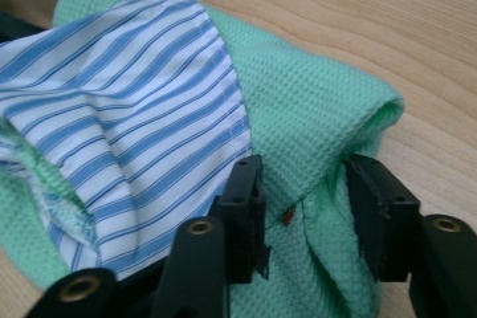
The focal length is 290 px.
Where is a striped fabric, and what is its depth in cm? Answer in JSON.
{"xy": [122, 102], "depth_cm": 10.3}
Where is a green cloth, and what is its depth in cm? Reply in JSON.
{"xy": [322, 109], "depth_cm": 9.0}
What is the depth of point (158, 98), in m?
0.103
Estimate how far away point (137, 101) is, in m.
0.103
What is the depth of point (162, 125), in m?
0.098
